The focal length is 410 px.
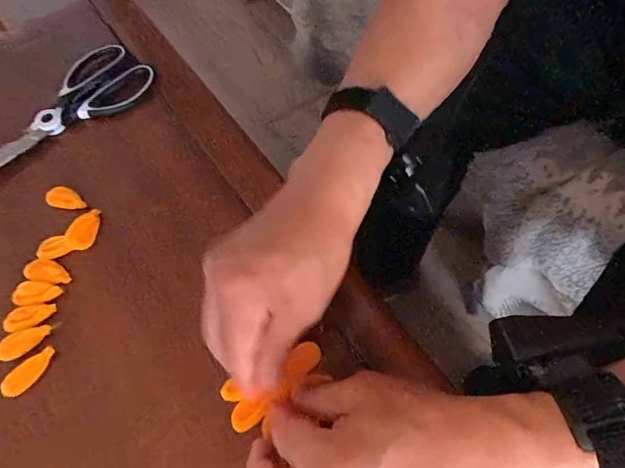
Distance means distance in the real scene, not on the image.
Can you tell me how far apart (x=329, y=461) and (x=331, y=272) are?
105mm

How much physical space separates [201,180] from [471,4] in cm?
33.2

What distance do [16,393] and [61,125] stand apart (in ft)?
0.820

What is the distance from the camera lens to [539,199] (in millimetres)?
506

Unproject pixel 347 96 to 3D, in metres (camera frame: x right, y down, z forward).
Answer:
(0.025, -0.098, 0.288)

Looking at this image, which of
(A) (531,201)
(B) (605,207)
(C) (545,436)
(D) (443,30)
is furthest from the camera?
(A) (531,201)

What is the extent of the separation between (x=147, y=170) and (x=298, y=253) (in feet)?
0.971

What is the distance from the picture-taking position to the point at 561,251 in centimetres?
51.8

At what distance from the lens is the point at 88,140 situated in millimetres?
443

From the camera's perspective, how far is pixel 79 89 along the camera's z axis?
43.7 centimetres

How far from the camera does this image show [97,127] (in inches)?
17.27

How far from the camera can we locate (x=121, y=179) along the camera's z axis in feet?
1.520

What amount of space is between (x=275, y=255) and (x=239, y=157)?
282 mm

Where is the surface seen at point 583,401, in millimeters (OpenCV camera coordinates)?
(147, 91, 215)

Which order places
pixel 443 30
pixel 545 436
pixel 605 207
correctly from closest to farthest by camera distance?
pixel 545 436 < pixel 443 30 < pixel 605 207

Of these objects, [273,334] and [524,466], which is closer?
[524,466]

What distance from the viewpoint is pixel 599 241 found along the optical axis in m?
0.470

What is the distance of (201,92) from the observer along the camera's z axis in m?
0.464

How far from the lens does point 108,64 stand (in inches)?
17.56

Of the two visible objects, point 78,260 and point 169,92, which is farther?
point 169,92

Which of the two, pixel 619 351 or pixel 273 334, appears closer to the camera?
pixel 273 334

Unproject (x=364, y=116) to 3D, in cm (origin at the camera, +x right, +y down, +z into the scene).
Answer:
(3.6, -8.1, 27.5)

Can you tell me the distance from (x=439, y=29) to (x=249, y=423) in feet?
1.041
